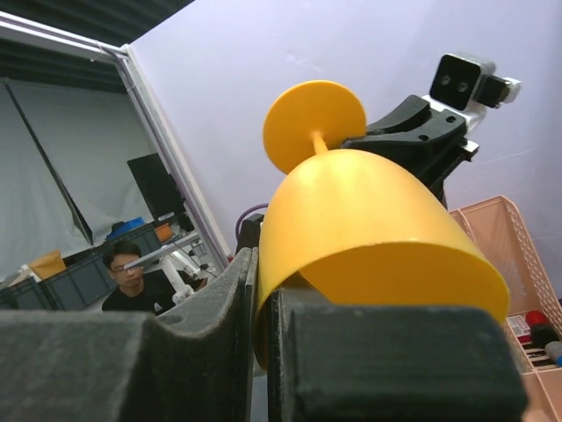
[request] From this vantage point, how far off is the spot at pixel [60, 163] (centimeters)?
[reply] 280.0 centimeters from the camera.
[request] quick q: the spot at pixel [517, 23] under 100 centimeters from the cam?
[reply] Yes
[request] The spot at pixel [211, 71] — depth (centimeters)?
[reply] 85.3 centimeters or so.
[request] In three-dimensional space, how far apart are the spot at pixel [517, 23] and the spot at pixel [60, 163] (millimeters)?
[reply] They're about 3118 millimeters apart.
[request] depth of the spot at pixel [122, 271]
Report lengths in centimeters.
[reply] It's about 182.1 centimeters away.
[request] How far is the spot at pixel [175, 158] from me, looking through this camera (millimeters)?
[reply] 902 millimeters from the camera.
